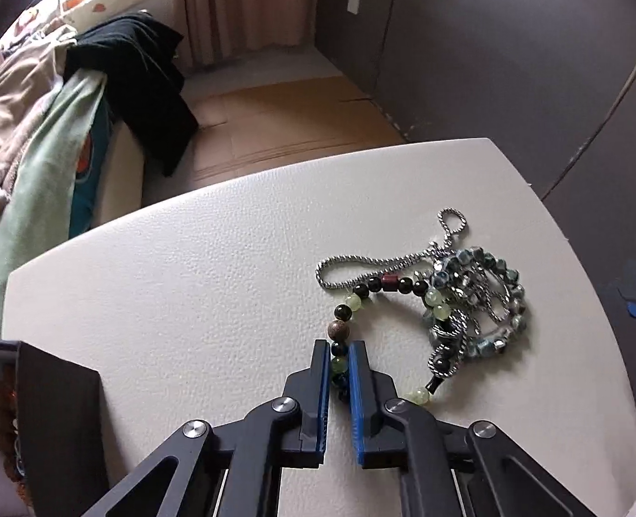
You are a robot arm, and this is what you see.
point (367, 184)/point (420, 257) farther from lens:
point (367, 184)
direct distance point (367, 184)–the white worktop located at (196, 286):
11.7 cm
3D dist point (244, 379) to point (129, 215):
13.2 cm
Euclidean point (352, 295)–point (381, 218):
5.3 cm
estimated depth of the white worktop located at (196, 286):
13.9 cm
